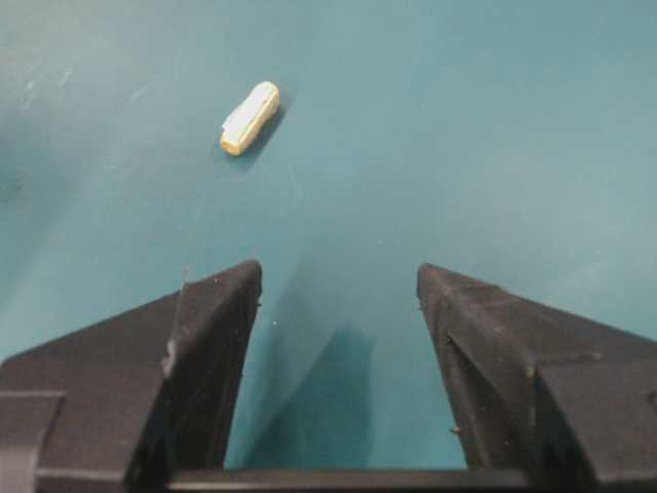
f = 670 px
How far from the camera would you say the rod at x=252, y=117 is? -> 19 centimeters.
